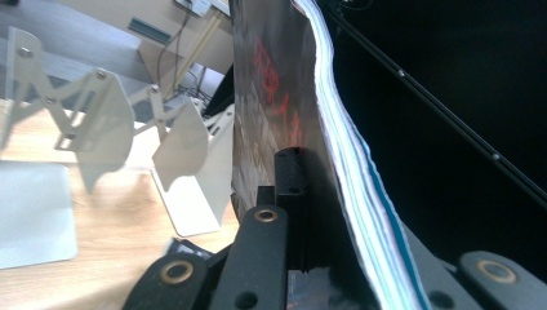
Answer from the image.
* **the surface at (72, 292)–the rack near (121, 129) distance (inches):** 6.9
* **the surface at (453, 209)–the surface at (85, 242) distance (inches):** 47.8
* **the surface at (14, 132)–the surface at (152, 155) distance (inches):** 6.9
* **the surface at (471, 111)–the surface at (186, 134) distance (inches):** 44.1
